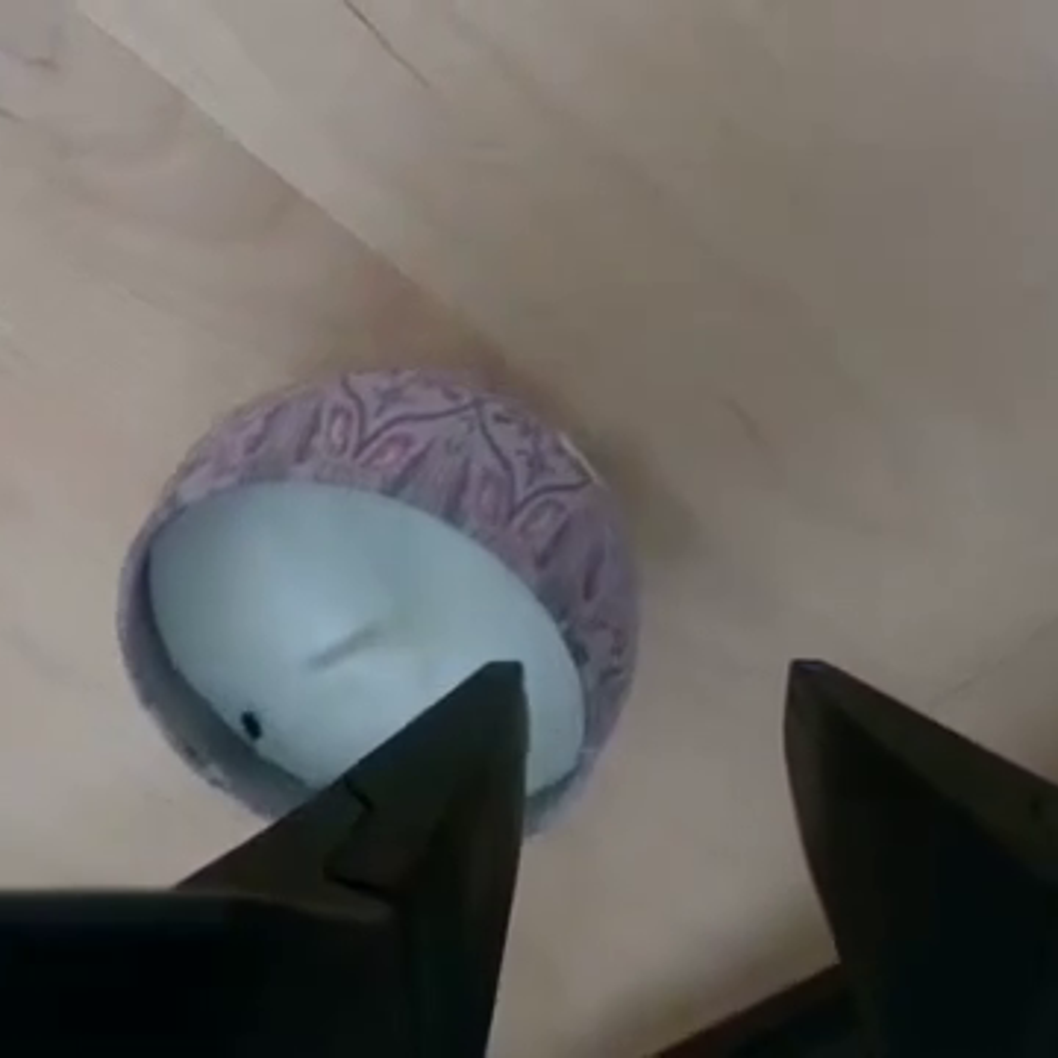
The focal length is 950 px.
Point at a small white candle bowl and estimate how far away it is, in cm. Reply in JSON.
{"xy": [380, 548], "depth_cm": 10.7}
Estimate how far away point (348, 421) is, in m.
0.100
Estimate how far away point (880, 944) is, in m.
0.081
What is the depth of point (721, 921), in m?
0.184
